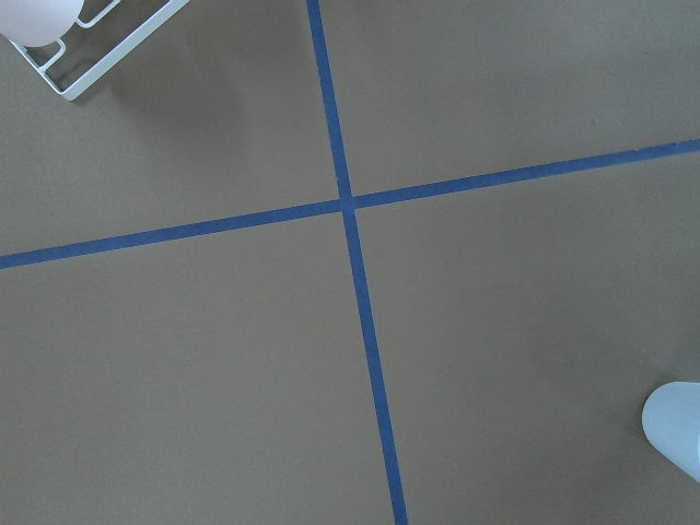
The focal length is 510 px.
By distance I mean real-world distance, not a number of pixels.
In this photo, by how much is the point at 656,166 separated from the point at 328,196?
263 millimetres

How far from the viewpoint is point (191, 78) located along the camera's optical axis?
0.410m

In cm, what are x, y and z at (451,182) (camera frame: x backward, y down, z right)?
(-40.5, -6.6, 8.0)

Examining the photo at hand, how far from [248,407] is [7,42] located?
1.167 ft

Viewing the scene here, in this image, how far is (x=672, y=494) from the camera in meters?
0.392

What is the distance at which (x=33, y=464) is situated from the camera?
395 mm

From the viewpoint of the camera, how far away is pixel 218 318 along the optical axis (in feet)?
1.313

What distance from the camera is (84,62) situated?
1.339ft

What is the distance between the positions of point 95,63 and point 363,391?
338 millimetres

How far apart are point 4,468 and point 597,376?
0.469 metres

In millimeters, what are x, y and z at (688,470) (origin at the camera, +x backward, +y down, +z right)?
(-336, 137, 225)

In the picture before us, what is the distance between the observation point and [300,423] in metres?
0.396

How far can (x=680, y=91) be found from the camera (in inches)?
16.04

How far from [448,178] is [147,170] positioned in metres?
0.241

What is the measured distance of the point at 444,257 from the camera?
0.402 metres

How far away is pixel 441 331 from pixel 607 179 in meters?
0.179

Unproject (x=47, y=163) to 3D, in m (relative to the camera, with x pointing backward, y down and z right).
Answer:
(-0.407, -0.082, -0.243)

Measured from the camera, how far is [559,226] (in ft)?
1.320
